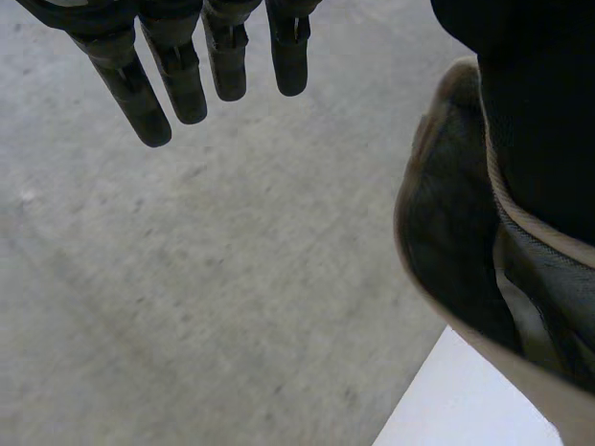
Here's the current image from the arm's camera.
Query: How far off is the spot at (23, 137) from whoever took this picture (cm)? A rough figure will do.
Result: Close to 70 cm.
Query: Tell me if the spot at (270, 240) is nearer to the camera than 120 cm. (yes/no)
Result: Yes.
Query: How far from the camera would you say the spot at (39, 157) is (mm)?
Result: That's 683 mm.
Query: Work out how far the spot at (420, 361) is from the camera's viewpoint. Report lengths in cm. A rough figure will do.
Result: Looks like 68 cm.
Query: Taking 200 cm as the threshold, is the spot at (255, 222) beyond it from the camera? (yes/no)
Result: No.
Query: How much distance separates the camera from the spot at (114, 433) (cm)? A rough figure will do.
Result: Estimated at 52 cm.
